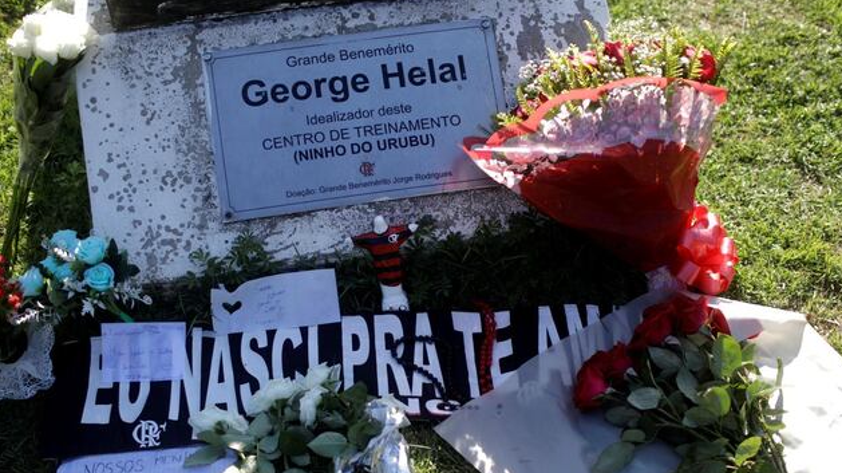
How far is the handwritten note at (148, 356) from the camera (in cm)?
293.4
